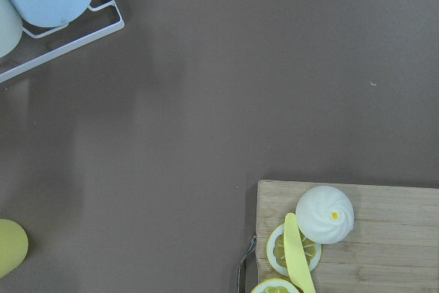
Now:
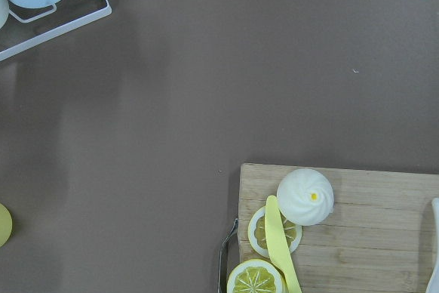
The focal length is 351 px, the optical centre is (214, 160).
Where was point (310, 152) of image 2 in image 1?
[328, 167]
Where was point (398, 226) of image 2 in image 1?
[418, 243]
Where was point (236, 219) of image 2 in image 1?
[254, 237]
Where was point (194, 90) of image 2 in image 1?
[210, 105]
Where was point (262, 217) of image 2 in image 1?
[281, 235]
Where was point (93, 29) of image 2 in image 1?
[106, 44]
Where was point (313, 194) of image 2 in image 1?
[334, 213]
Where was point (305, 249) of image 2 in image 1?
[325, 267]
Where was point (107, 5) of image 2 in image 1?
[120, 19]
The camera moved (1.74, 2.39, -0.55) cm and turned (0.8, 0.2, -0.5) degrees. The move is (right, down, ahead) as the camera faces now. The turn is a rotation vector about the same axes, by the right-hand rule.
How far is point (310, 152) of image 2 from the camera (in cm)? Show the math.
Same point in image 1: (328, 167)
Lens distortion: small
Corrected for the turn = (328, 167) rotated by (-0.8, -0.2, 0.5) degrees = (327, 173)
Parallax in y = 173 − 152 = 21 px
Pixels from centre = 173 − 160 = 13 px
Depth = (focal length × move down − pixels from centre × move ahead) / parallax = (351 × 2.39 − 13 × (-0.55)) / 21 = (838.89 − (-7.15)) / 21 = 846.04 / 21 = 40.3 cm
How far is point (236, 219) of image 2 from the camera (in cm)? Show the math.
Same point in image 1: (254, 237)
Lens distortion: small
Corrected for the turn = (254, 237) rotated by (-0.8, -0.2, 0.5) degrees = (252, 242)
Parallax in y = 242 − 219 = 23 px
Pixels from centre = 242 − 160 = 82 px
Depth = (focal length × move down − pixels from centre × move ahead) / parallax = (351 × 2.39 − 82 × (-0.55)) / 23 = (838.89 − (-45.1)) / 23 = 883.99 / 23 = 38.4 cm
